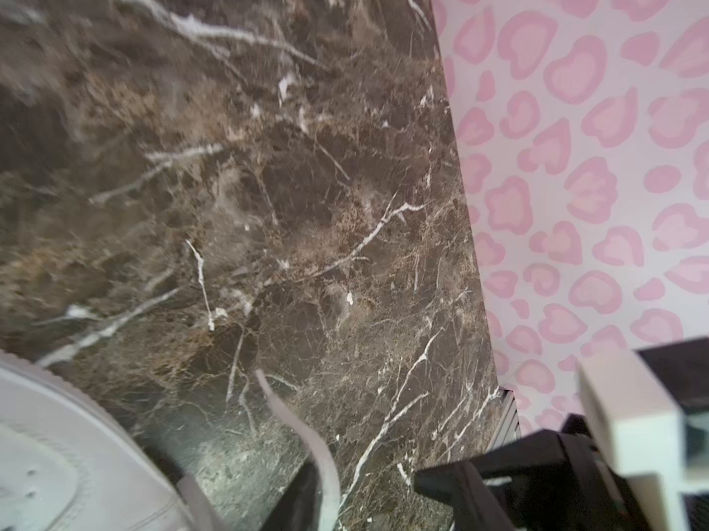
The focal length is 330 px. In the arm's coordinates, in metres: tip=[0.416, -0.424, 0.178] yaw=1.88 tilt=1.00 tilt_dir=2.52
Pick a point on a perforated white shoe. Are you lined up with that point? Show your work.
Perforated white shoe: pixel (51, 506)
Going straight down, the gripper lands at: (158, 395)
Error right in the image ≈ -0.053 m
Error up in the image ≈ -0.018 m
Image right, in the arm's axes = (cos(yaw), sin(yaw)) = (cos(1.88), sin(1.88)) = (-0.304, 0.953)
Image up, in the arm's axes = (-sin(yaw), cos(yaw)) = (-0.953, -0.304)
Move = error right · image right + error up · image up = -0.053 · (-0.304, 0.953) + (-0.018) · (-0.953, -0.304) = (0.033, -0.045) m
Target = tip + move = (0.416, -0.424) + (0.033, -0.045) = (0.449, -0.469) m
Distance to move = √(0.033² + (-0.045)²) = 0.056 m
Lined up (within 0.02 m)? 0.056 ≥ 0.02, so no
